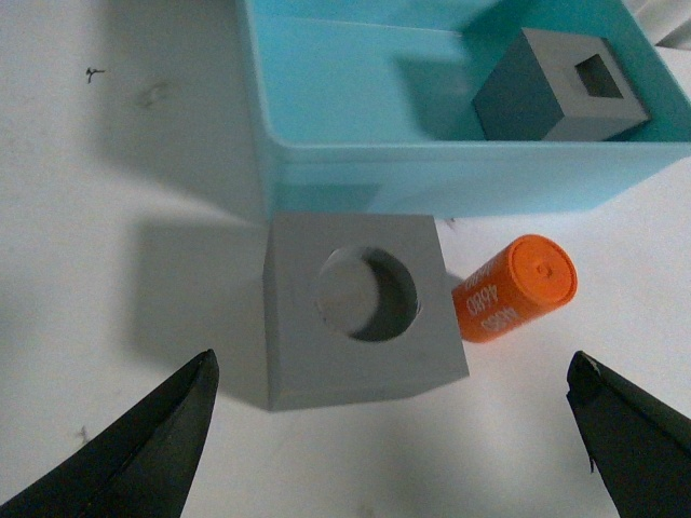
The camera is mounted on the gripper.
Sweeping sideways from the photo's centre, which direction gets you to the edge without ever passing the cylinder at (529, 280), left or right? left
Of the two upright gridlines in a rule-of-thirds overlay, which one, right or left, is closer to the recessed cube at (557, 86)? right
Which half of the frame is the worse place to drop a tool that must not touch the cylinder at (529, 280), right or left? right
